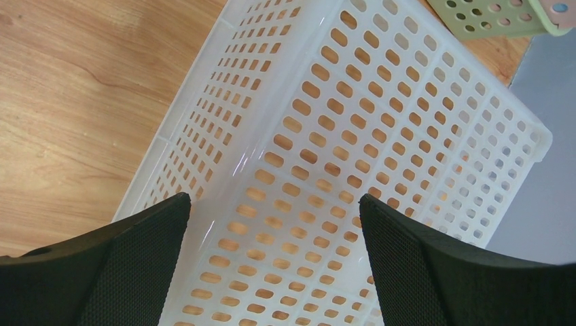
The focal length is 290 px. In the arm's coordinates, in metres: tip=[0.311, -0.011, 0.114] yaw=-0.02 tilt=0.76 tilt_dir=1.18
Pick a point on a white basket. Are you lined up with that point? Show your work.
White basket: pixel (339, 104)
Going straight down, the gripper lands at: (273, 199)
Offset right in the picture ≈ 0.030 m
Offset up in the picture ≈ 0.048 m
Picture right, in the arm's axes = (cos(yaw), sin(yaw)) = (cos(-0.02), sin(-0.02)) = (1.000, -0.020)
Picture up, in the arm's axes = (-sin(yaw), cos(yaw)) = (0.020, 1.000)
Move = offset right × picture right + offset up × picture up = 0.030 × (1.000, -0.020) + 0.048 × (0.020, 1.000) = (0.031, 0.047) m
Target = tip + move = (0.311, -0.011) + (0.031, 0.047) = (0.342, 0.036) m
Distance to move = √(0.031² + 0.047²) = 0.056 m
Lined up (within 0.02 m)? 0.056 ≥ 0.02, so no
